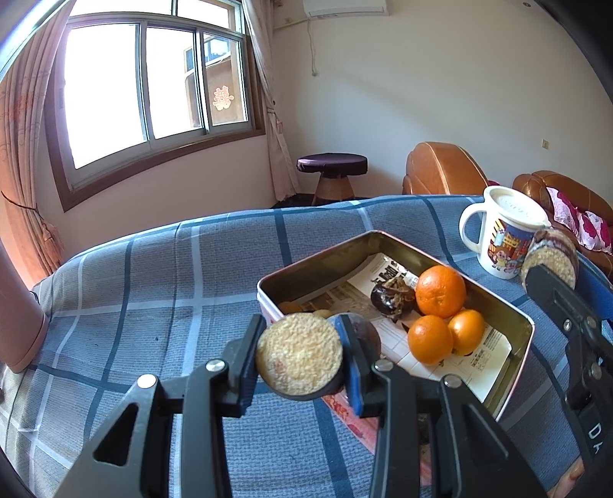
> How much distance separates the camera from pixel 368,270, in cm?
25.7 cm.
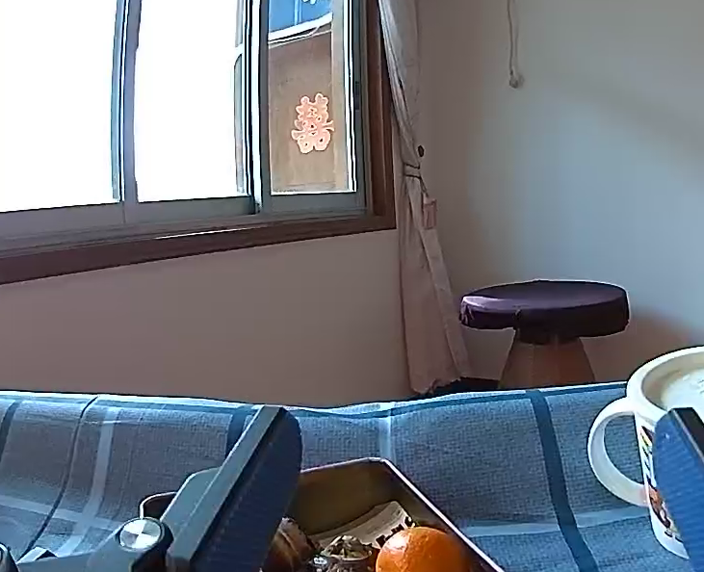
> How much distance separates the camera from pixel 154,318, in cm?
153.8 cm.
